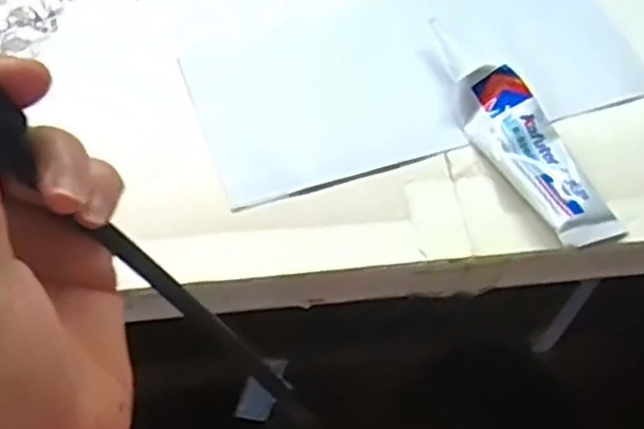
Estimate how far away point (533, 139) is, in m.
0.374
